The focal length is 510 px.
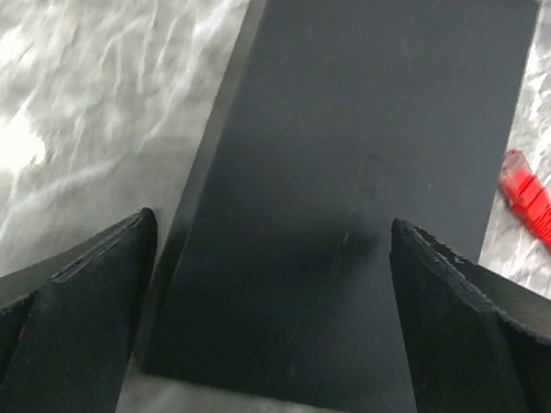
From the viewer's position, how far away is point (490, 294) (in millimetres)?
90

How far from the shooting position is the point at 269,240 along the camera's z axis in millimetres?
143

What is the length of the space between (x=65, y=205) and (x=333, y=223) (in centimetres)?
7.8

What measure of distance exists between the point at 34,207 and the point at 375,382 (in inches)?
4.45

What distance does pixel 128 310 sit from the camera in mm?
132

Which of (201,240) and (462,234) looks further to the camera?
(462,234)

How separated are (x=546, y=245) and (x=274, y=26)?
0.157 m

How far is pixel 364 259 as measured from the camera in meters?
0.155

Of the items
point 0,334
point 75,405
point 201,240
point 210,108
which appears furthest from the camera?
point 210,108

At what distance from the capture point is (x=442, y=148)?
165 millimetres

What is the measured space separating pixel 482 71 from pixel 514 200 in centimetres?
5.9

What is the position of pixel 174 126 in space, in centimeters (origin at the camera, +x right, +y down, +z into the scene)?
(-3.1, -2.5, 15.7)

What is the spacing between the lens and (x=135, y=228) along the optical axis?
135mm

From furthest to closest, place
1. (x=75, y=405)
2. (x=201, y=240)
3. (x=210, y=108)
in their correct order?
(x=210, y=108)
(x=201, y=240)
(x=75, y=405)

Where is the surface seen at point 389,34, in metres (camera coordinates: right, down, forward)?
(0.036, -0.054, 0.155)

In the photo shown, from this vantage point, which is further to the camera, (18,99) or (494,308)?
(18,99)

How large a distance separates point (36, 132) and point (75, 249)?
0.156 feet

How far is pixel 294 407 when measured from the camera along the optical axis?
17.7 centimetres

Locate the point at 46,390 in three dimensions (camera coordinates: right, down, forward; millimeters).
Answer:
(-39, 31, 90)

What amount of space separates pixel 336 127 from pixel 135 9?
0.232 feet

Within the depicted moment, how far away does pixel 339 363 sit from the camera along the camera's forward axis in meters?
0.154

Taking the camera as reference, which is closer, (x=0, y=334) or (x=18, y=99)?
(x=0, y=334)

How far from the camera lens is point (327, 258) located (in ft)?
0.494
